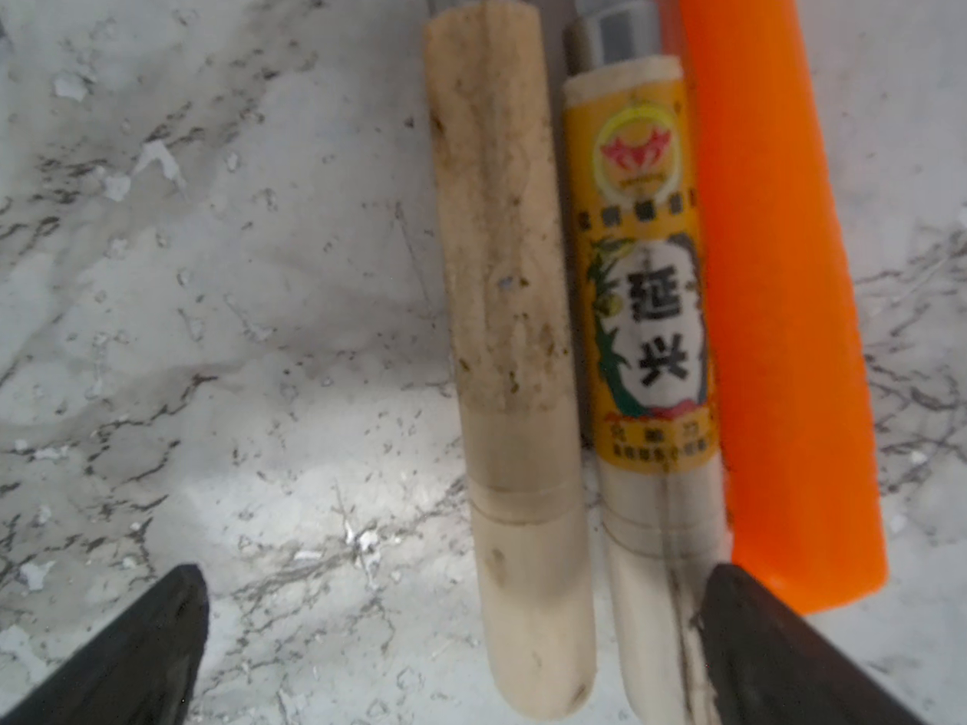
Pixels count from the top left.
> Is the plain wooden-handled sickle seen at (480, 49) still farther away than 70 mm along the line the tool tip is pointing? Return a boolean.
False
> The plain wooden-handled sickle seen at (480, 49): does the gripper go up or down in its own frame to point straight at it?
Up
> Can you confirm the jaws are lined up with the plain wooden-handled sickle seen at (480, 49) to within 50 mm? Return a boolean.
False
